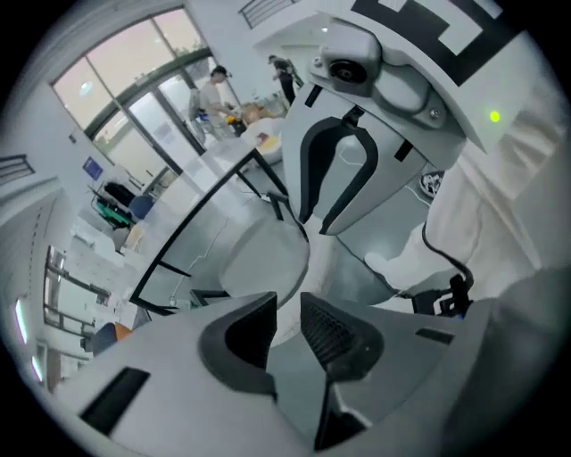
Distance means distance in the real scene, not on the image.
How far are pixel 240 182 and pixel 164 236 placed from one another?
160.3 cm

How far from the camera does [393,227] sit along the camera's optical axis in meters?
0.875

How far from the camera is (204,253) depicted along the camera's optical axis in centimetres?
133.6

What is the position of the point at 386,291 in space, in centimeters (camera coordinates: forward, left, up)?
(69.0, -62.3, -41.3)

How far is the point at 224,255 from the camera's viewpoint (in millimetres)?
1252

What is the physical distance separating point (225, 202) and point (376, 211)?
176.8cm

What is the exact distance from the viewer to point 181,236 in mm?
1648

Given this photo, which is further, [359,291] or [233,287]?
[359,291]

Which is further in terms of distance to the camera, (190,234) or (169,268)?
(190,234)

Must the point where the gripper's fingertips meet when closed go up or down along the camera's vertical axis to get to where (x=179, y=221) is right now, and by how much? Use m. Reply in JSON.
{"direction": "up", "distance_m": 0.071}

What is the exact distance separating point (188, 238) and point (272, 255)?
5.335 feet

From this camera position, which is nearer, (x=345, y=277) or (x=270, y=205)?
(x=345, y=277)

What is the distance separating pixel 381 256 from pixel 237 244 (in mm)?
876

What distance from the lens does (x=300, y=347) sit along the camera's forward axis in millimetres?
672

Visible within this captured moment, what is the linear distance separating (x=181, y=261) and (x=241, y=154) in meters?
1.563

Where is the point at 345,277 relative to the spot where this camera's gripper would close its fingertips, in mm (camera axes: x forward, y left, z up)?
(715, -375, -287)

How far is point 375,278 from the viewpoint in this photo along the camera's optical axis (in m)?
0.754

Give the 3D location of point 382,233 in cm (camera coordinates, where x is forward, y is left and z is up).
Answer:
(88.4, -70.1, -5.4)

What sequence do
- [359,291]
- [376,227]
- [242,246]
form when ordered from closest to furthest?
1. [242,246]
2. [359,291]
3. [376,227]

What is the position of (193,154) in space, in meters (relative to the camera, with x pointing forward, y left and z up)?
(2.822, 2.454, 1.849)

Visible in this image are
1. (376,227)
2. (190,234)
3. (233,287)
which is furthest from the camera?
(190,234)

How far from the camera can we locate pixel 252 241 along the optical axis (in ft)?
2.050

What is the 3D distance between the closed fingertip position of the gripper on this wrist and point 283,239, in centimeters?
48.2

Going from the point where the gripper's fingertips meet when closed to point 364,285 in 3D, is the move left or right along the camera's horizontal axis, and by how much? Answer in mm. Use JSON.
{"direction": "right", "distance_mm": 484}

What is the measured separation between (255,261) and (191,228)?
165.8 centimetres

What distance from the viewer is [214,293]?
1.466 feet

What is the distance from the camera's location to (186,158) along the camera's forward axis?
2.722 meters
